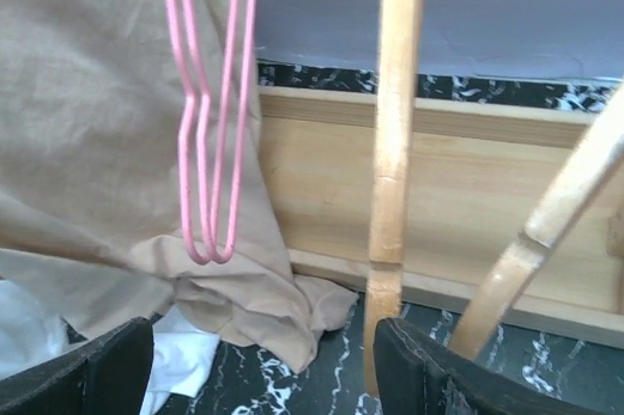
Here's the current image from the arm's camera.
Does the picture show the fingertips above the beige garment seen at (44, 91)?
no

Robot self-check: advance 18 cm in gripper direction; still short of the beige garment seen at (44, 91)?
yes

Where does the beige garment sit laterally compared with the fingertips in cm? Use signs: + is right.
-16.9

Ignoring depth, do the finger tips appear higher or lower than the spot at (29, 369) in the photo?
higher

